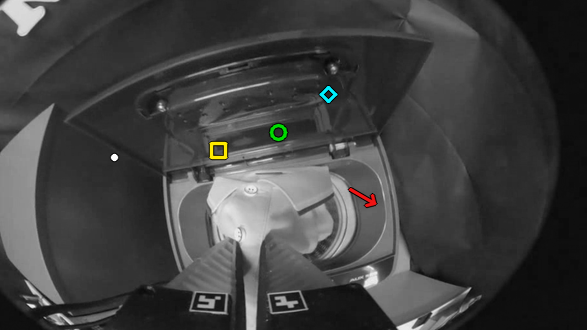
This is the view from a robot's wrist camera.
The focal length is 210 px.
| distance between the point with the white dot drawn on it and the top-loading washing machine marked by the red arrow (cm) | 41.6 |
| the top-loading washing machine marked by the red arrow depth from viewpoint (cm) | 32.1 |
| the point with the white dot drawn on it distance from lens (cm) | 22.3 |
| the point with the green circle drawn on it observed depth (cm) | 24.7 |
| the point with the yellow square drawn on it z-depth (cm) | 25.5 |
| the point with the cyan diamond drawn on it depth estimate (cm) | 18.9 |
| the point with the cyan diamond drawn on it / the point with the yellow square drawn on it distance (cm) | 15.8 |
